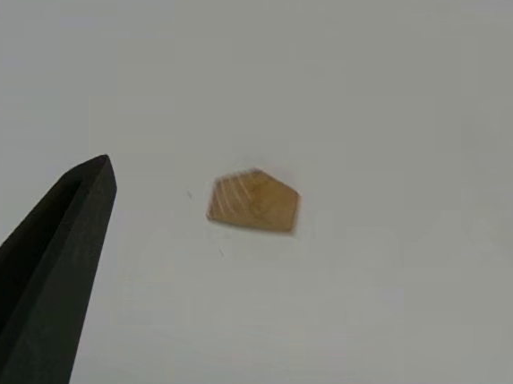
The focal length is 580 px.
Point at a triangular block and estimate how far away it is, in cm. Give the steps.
Position in the image: (253, 200)
Edges: (212, 191), (299, 208)
Apparent size = sqrt((299 - 212)^2 + (208 - 191)^2) = 89 px
Physical size: about 4.9 cm
Depth = focal length * physical size / apparent size = 580 * 4.9 / 89 = 31.9 cm
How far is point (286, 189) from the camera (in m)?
0.318
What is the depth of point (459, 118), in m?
0.350
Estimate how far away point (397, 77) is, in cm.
35.8
